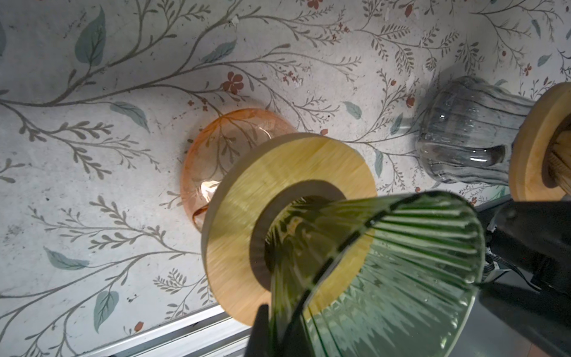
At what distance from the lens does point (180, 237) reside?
0.724ft

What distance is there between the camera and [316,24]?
217 mm

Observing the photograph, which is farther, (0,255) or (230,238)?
(0,255)

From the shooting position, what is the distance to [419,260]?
5.16 inches

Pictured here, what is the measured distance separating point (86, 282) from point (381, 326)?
198mm

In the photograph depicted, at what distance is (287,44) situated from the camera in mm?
211

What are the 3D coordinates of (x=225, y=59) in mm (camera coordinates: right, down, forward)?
(-44, -80, 194)

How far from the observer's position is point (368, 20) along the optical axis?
237 millimetres

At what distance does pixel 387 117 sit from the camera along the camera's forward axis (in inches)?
11.08

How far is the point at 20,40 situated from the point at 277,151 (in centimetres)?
15.5

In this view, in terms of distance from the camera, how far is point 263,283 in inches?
5.44

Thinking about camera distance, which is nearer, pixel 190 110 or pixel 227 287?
pixel 227 287

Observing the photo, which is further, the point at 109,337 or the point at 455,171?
the point at 455,171

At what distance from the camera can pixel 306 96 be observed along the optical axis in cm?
23.3

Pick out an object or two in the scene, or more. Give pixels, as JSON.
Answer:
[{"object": "grey glass cup", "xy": [471, 133]}]

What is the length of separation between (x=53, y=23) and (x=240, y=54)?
0.360ft

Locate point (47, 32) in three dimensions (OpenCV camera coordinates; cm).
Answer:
(-13.4, -7.7, 14.6)

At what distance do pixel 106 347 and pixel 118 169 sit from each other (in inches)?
5.42
